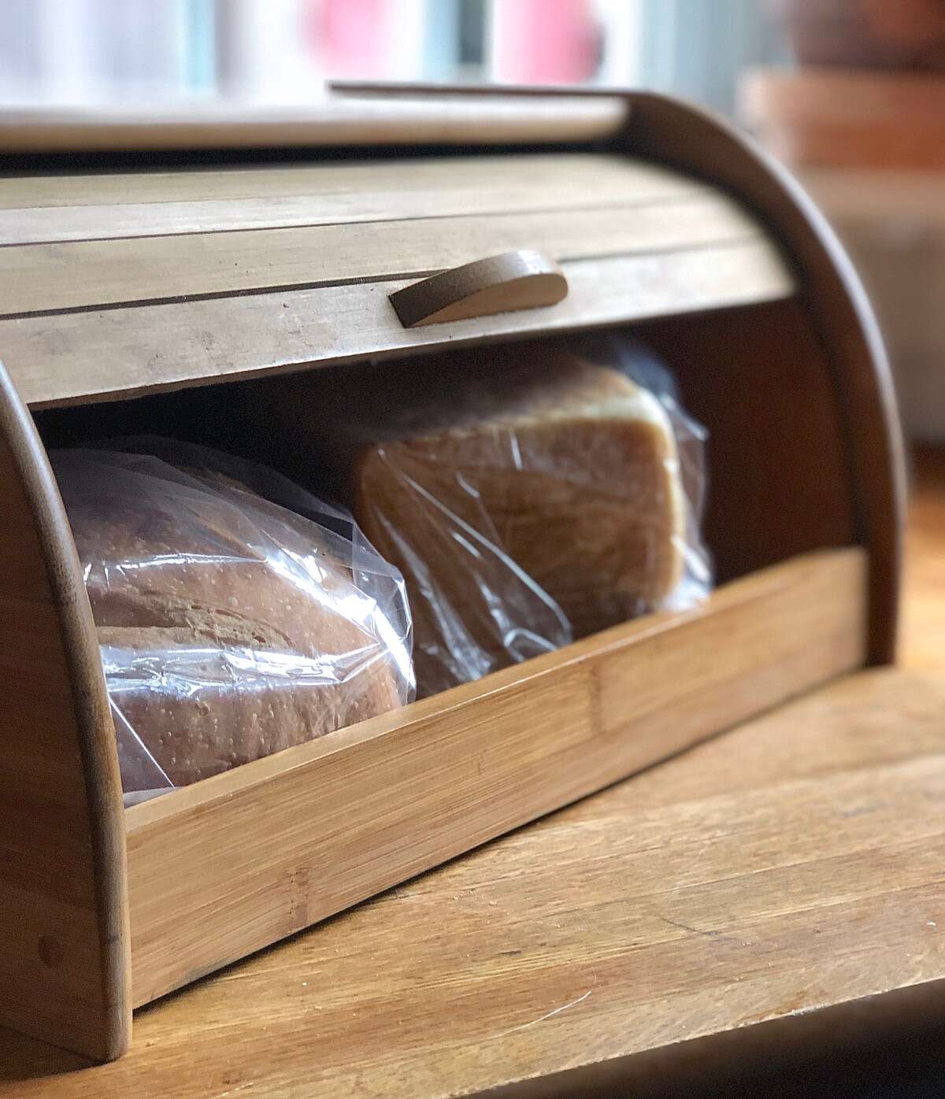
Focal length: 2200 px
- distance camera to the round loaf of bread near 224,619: 0.762 m
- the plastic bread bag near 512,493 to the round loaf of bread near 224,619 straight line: 0.172 m
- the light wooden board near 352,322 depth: 0.783 m
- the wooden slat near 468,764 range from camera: 0.812 m
